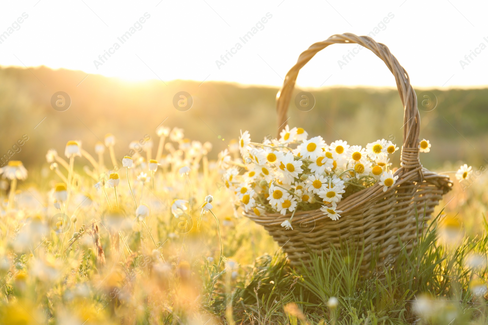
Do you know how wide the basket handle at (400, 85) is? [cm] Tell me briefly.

Probably around 21.3 centimeters.

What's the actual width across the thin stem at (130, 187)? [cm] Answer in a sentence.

I'd estimate 0.2 centimeters.

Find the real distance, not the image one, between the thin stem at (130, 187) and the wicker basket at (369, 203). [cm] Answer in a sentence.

It comes to 36.1 centimeters.

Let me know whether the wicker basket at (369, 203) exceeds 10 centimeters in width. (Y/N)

Y.

